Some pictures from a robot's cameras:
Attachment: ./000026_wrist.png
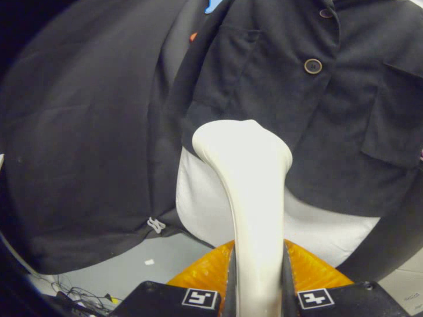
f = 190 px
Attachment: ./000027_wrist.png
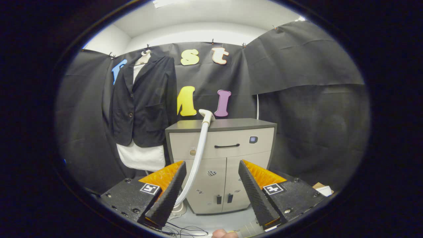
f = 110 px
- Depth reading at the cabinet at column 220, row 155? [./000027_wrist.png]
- 18.6 inches
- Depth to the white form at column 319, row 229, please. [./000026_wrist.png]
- 8.4 inches
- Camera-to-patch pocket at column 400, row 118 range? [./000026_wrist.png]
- 5.4 inches
